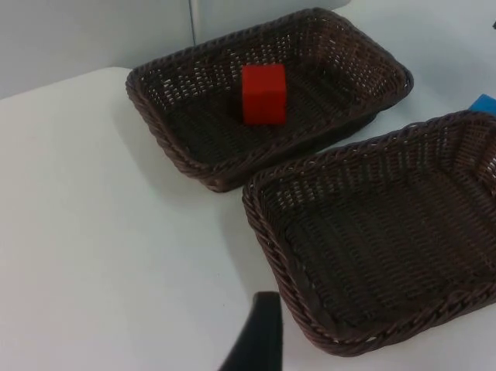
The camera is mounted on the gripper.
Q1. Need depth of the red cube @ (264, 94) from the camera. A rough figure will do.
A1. 53 centimetres.

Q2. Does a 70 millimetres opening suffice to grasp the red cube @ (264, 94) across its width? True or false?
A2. True.

